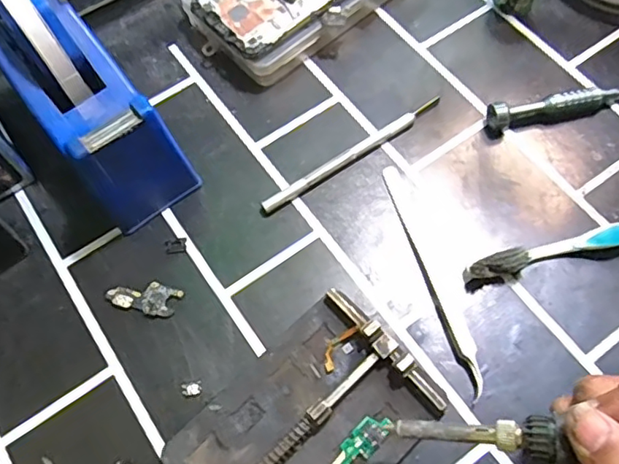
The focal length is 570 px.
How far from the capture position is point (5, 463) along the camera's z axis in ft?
1.001

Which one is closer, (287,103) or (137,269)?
(137,269)

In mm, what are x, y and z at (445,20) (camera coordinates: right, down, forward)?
(100, -155, 419)

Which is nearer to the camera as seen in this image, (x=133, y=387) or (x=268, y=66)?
(x=133, y=387)

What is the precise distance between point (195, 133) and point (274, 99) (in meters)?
0.059

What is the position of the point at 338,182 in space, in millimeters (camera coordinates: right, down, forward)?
(18, -32, 367)

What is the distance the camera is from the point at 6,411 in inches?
12.50

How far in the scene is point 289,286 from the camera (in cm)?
34.1

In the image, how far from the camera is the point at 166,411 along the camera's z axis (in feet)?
1.024

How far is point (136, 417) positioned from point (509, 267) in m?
0.222

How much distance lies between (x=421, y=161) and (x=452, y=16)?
5.03 inches

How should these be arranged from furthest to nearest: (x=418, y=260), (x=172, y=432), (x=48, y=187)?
1. (x=48, y=187)
2. (x=418, y=260)
3. (x=172, y=432)

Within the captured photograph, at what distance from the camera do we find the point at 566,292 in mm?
330

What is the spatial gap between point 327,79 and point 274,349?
0.640 feet

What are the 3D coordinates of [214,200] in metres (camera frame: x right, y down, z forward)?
(-0.060, -0.020, 0.366)

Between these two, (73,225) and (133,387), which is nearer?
(133,387)

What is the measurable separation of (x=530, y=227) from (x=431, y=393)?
12.3 cm

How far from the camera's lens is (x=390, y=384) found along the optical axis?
30.3 centimetres

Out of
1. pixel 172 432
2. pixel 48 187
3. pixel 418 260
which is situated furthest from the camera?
pixel 48 187

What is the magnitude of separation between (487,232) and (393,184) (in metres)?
0.065

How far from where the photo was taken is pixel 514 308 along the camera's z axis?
0.327 meters

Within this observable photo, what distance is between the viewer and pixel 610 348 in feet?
1.033

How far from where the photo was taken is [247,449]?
0.293 m
